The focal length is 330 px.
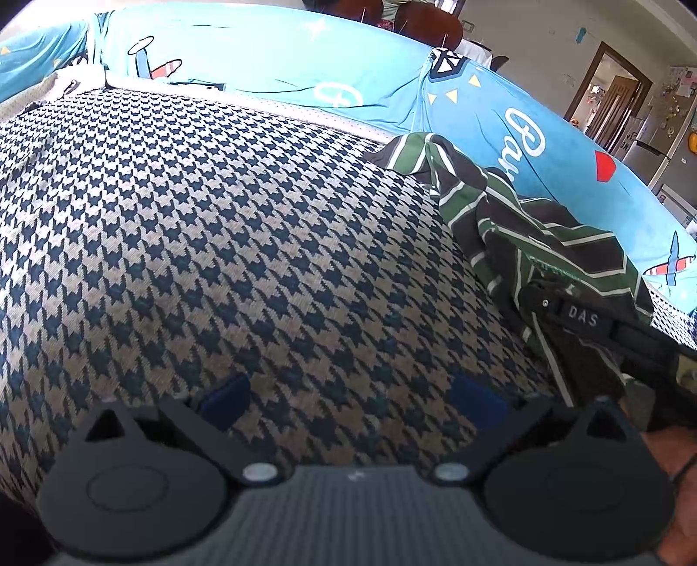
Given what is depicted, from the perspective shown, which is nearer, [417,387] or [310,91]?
[417,387]

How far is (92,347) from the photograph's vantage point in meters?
0.139

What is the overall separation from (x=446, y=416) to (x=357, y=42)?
0.521 meters

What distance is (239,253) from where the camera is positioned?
22.6cm

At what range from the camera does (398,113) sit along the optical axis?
0.439 m

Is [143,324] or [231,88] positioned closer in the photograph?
[143,324]

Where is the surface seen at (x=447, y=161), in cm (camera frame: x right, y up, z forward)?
(9.8, 14.9, 31.7)

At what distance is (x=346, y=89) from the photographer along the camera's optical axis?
430mm

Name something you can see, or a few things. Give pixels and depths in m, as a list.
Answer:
- houndstooth cover (218,218): 0.244 m

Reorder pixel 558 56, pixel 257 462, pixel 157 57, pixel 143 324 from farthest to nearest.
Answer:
pixel 558 56, pixel 157 57, pixel 143 324, pixel 257 462

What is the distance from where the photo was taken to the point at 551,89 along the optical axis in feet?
9.498

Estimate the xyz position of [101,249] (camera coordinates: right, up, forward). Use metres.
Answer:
(-0.189, 0.038, 0.185)

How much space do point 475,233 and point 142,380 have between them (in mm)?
305

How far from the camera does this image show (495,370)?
0.223 m

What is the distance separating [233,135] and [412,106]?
273 mm

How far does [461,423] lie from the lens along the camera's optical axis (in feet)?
0.606

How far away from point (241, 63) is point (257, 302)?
470 mm

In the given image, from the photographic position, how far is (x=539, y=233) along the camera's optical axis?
15.20 inches
